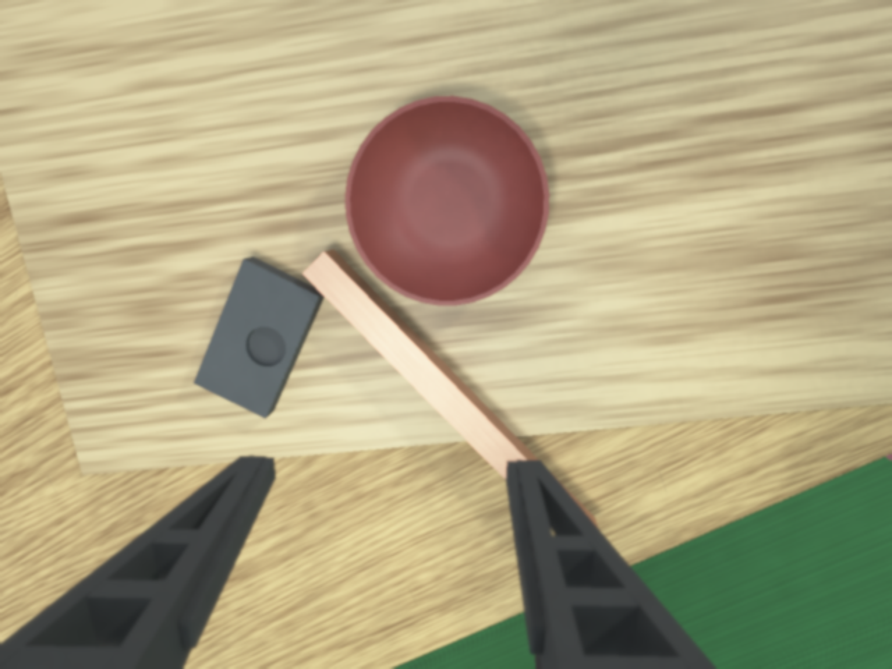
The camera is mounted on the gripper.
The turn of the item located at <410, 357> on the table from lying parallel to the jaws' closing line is 45°.
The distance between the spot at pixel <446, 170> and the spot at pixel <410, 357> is 113 millimetres.
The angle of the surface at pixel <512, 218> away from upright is 50°.
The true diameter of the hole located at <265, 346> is 26 millimetres.
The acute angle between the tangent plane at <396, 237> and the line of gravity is 52°.
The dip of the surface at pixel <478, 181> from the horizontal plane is 0°.
